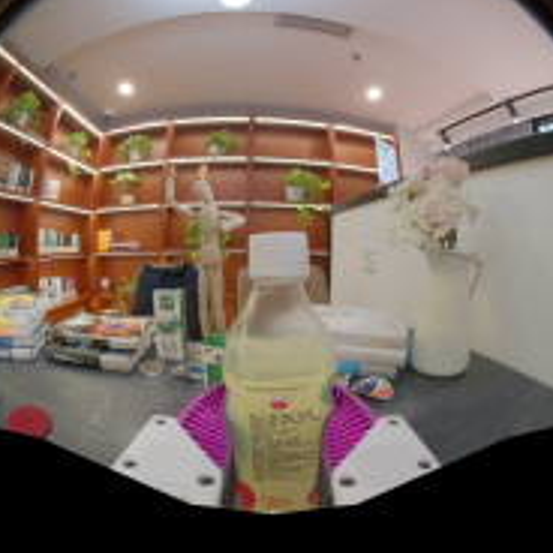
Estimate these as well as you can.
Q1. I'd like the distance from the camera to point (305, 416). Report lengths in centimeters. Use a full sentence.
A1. Point (305, 416) appears at a camera distance of 10 centimetres.

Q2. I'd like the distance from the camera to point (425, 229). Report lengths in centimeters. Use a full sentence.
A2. Point (425, 229) appears at a camera distance of 33 centimetres.

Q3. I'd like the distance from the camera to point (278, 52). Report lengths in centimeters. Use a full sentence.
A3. Point (278, 52) appears at a camera distance of 139 centimetres.

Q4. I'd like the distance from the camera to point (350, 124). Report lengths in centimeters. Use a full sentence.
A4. Point (350, 124) appears at a camera distance of 231 centimetres.

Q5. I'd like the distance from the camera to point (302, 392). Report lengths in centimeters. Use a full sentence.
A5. Point (302, 392) appears at a camera distance of 10 centimetres.

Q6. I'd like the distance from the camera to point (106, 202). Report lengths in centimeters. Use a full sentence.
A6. Point (106, 202) appears at a camera distance of 227 centimetres.

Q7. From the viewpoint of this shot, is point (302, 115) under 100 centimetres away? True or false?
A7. False

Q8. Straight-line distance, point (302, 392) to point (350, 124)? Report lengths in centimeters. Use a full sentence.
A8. distance from point (302, 392) to point (350, 124) is roughly 283 centimetres

